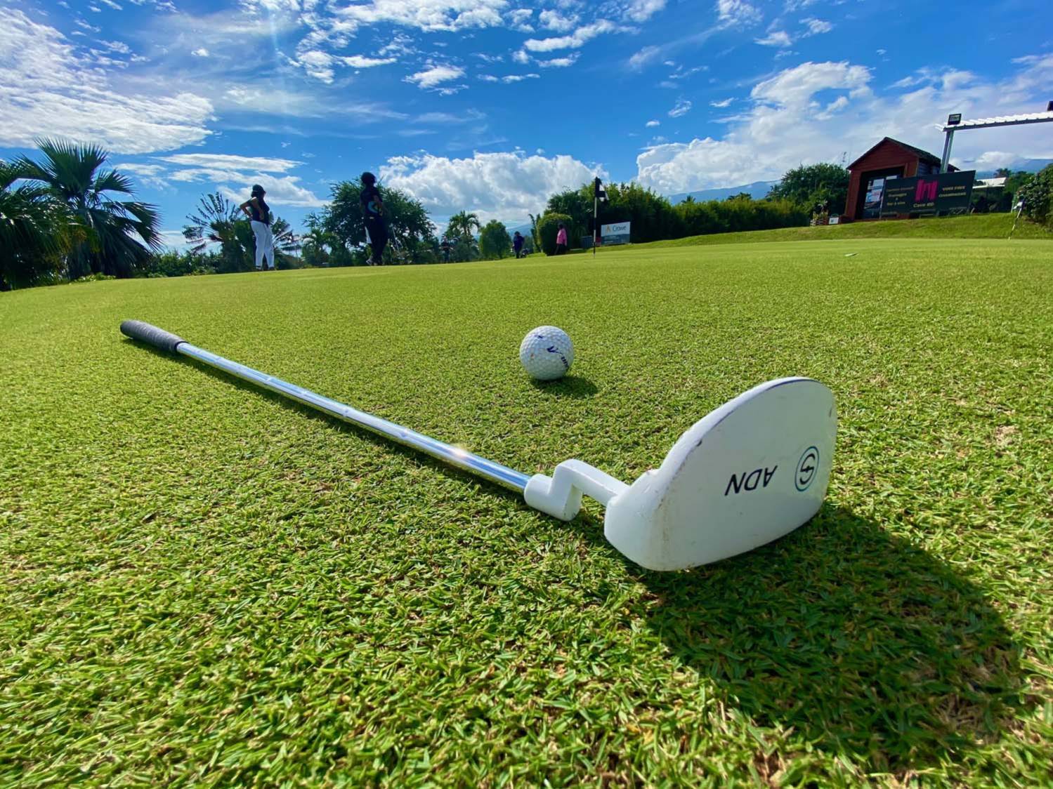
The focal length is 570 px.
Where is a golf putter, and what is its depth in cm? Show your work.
Location: (664, 505)
Endpoints: (121, 331), (821, 495)
Size in pixels = √((821 - 121)² + (495 - 331)²) = 719 px
True size ≈ 49.3 cm
Distance = focal length · true size / size in pixels = 570 · 49.3 / 719 = 39.1 cm
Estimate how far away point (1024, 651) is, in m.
0.350
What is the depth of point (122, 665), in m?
0.377
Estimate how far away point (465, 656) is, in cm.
37.5
